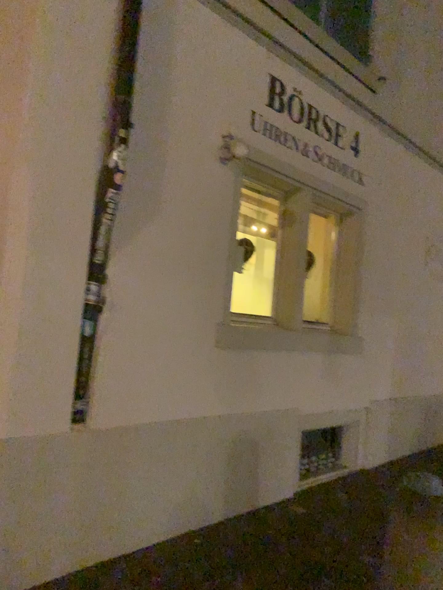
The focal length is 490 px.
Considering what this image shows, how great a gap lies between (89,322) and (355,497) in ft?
9.22

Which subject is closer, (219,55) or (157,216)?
(157,216)

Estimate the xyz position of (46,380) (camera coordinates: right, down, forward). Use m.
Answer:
(-0.91, 0.48, 2.55)

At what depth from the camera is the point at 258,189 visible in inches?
167

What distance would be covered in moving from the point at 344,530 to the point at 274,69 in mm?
3515

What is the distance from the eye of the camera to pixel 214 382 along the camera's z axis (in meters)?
3.47

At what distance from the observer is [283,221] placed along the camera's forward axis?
4.28 m

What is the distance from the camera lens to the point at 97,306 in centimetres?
278

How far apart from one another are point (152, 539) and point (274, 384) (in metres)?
1.46

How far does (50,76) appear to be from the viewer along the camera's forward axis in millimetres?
2547

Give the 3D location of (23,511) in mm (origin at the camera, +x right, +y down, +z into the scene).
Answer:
(-988, 1117, 2459)

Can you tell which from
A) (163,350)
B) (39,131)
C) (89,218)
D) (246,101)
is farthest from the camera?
(246,101)

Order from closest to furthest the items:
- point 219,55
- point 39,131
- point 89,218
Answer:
point 39,131 → point 89,218 → point 219,55

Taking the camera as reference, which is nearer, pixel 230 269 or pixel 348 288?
pixel 230 269

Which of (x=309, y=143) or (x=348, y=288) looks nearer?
(x=309, y=143)

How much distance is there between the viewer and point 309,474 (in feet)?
14.7

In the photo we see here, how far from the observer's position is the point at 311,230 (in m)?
4.82

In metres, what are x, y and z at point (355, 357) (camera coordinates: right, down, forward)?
(1.34, 0.69, 4.90)

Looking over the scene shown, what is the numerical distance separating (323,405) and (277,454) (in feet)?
2.49

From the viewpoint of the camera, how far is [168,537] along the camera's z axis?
3.20 m

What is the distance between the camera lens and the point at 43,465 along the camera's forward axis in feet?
8.34

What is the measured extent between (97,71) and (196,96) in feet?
2.54

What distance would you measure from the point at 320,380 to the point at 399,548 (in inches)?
76.0
